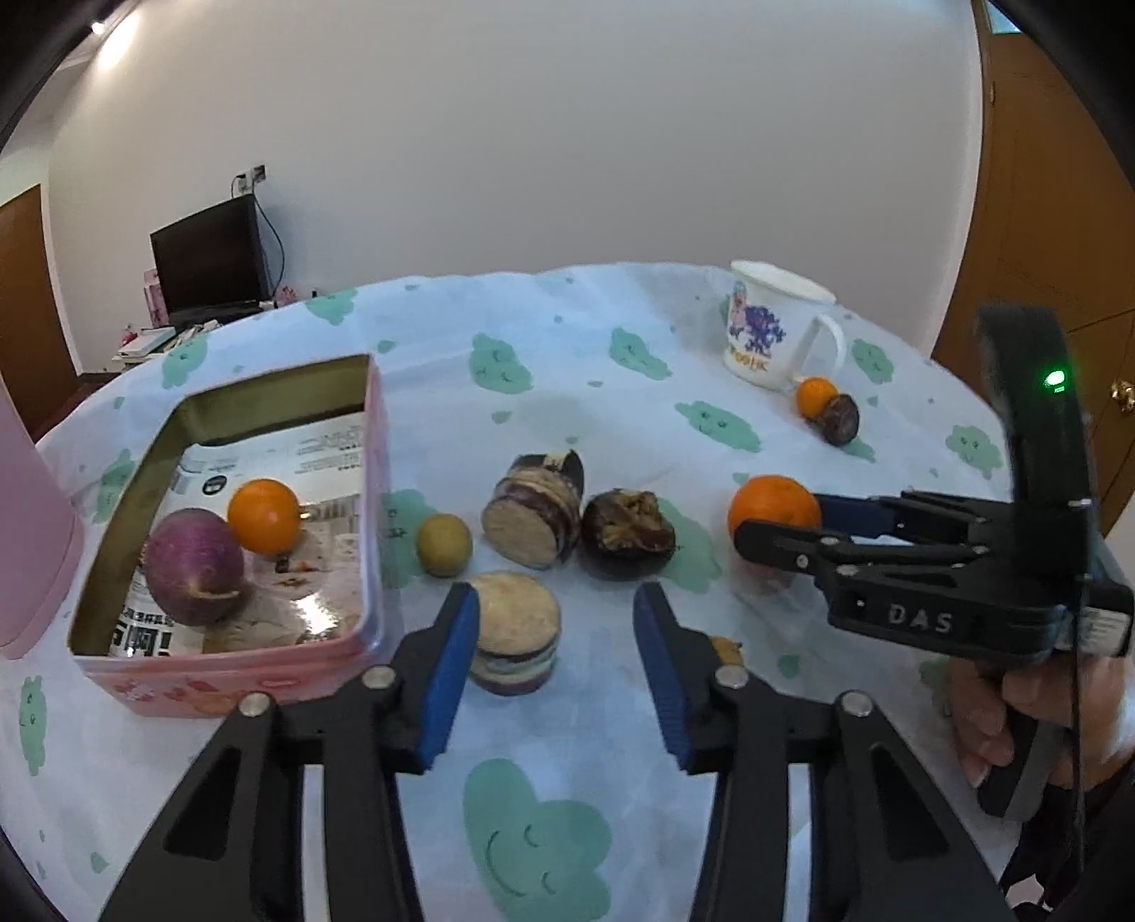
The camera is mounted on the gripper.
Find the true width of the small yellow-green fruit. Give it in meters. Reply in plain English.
Looks like 0.024 meters.
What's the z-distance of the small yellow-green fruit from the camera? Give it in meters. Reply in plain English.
Around 0.177 meters.
